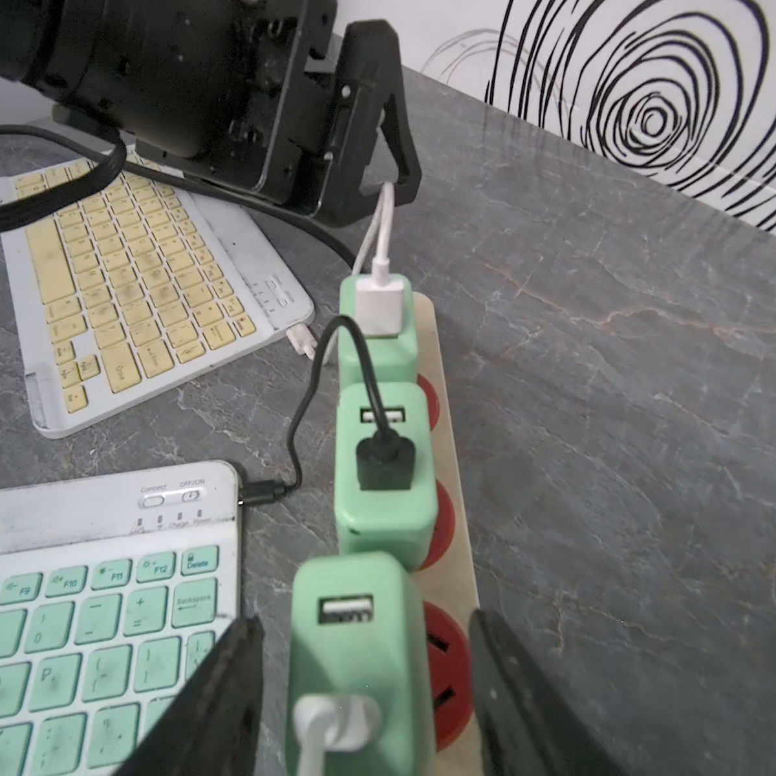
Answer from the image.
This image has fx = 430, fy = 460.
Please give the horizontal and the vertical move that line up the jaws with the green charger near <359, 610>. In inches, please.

Shift it 0.1 inches left and 0.3 inches up.

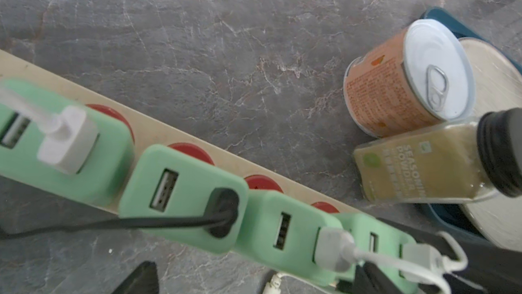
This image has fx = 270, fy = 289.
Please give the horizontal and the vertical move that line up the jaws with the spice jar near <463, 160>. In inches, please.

Shift it 4.4 inches right and 0.0 inches up.

